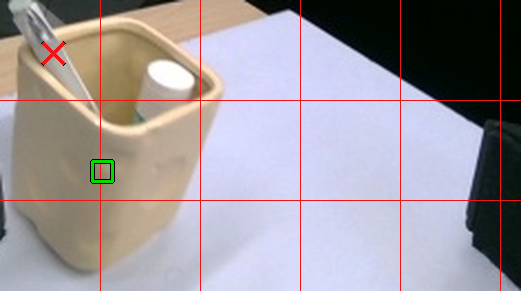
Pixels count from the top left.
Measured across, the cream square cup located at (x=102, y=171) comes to 10 centimetres.
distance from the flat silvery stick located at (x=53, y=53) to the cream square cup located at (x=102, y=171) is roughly 6 centimetres
